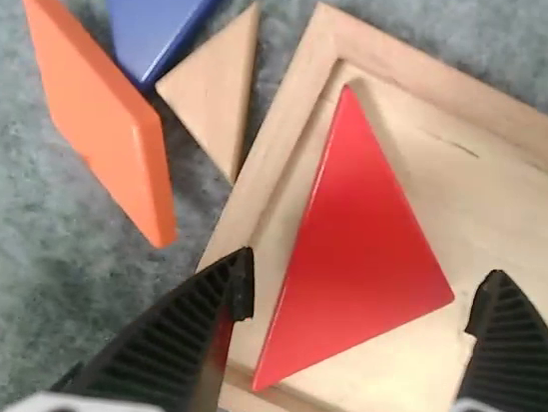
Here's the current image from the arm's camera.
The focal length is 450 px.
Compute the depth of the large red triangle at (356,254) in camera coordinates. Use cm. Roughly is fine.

13 cm

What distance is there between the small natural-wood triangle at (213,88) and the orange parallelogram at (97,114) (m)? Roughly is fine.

0.03 m

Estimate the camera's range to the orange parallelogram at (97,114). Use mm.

121 mm

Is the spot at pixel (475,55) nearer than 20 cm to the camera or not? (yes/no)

Yes

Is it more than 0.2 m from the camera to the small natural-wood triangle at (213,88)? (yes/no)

No

